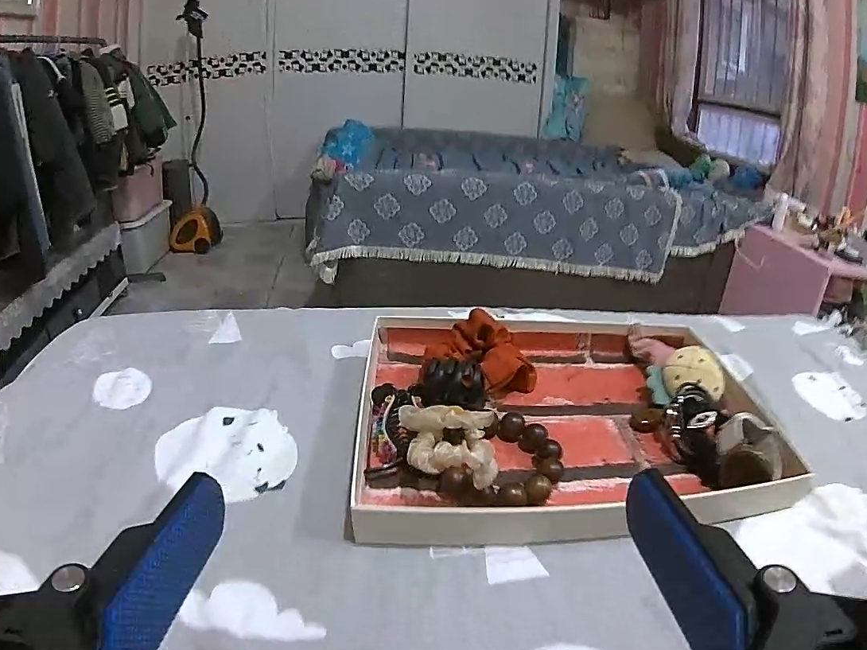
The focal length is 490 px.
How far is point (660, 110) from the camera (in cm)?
318.4
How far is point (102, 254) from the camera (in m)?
2.011
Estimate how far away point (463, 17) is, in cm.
292.9
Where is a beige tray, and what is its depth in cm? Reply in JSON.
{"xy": [384, 527], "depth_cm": 26.4}
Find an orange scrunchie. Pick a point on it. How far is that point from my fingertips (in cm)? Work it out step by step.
Where the fingertips would meet: at (420, 467), depth ~ 13.1 cm
Orange scrunchie: at (482, 332), depth ~ 42.9 cm
Forward = object depth - fingertip depth = 42.9 - 13.1 = 29.8 cm
Right of the fingertips ~ 5.3 cm
Down from the fingertips ~ -4.0 cm
Distance = sqrt(forward**2 + right**2 + down**2) = sqrt(29.8**2 + 5.3**2 + (-4.0)**2) = 30.5 cm
